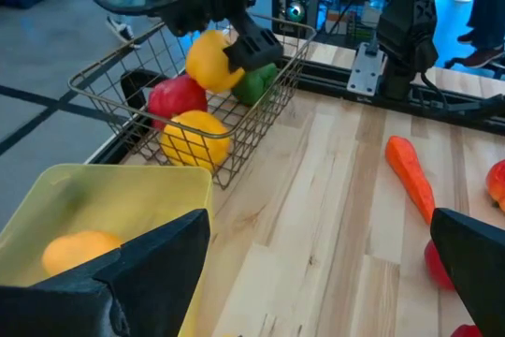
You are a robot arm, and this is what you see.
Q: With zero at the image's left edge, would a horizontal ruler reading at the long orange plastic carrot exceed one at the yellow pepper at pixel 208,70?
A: yes
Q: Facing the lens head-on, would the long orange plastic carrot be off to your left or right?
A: left
